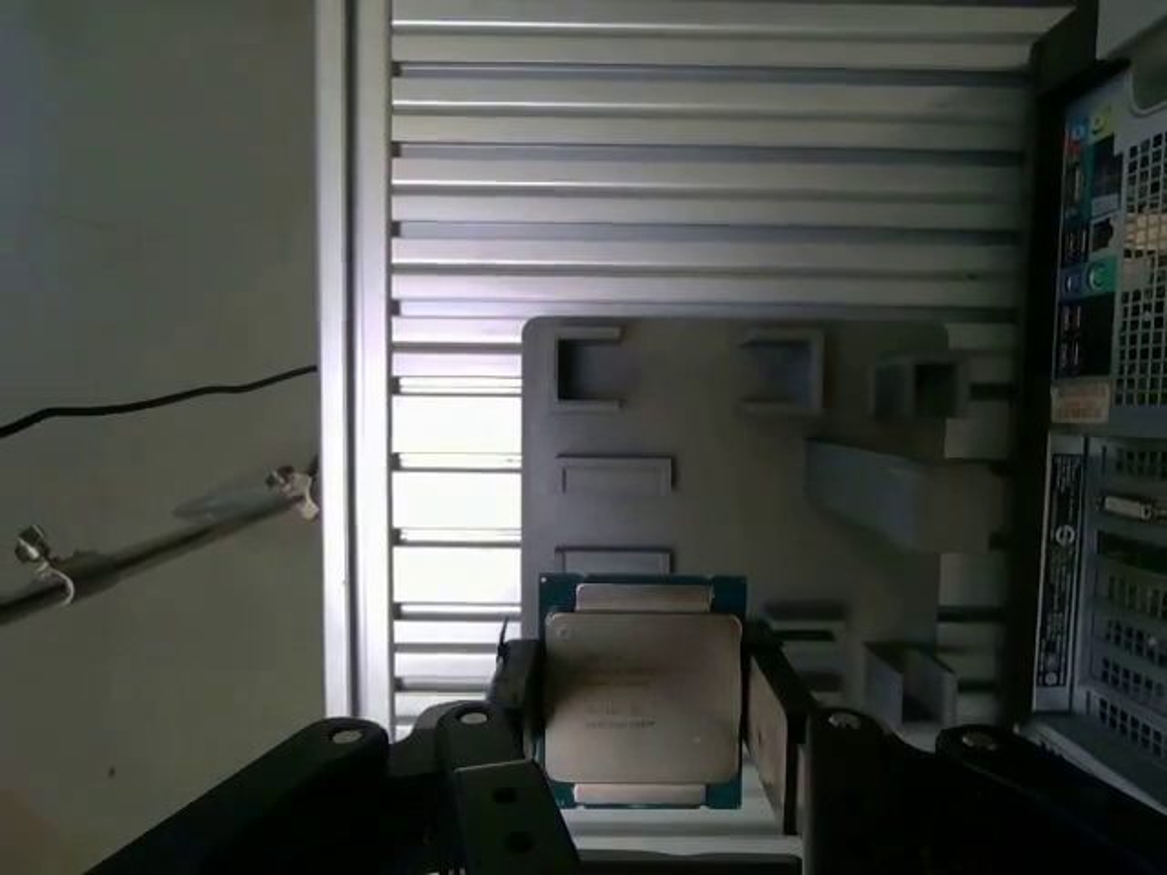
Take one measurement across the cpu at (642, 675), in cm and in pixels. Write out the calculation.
Real span: about 5.0 cm
Endpoints: (642, 576), (642, 806)
Span in the image = 806 - 576 = 230 px
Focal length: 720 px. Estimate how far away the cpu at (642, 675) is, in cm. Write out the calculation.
Depth = focal length * real span / span in the image = 720 * 5.0 / 230 = 15.7 cm
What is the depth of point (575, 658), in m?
0.15
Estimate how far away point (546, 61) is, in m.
0.36
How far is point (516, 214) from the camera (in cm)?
36.5
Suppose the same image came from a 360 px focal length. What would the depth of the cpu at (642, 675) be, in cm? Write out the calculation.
Depth = focal length * real span / span in the image = 360 * 5.0 / 230 = 7.8 cm
